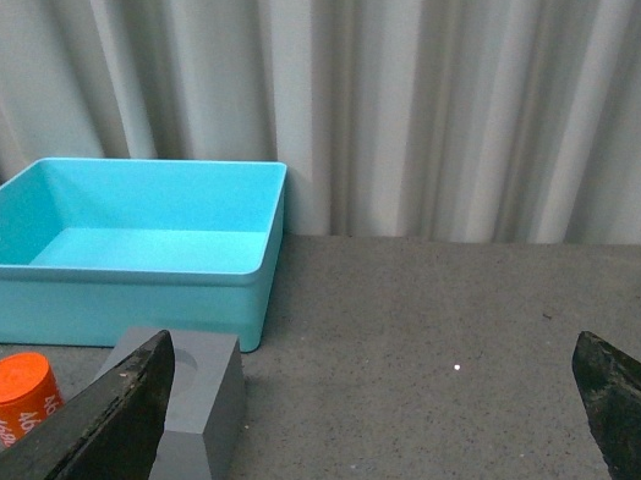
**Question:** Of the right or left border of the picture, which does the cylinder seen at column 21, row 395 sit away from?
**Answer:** right

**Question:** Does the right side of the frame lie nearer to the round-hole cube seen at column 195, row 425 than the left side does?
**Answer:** no

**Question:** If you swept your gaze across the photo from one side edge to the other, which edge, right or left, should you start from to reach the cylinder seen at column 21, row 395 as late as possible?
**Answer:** right

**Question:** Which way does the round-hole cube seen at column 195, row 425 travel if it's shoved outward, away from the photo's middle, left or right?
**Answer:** left

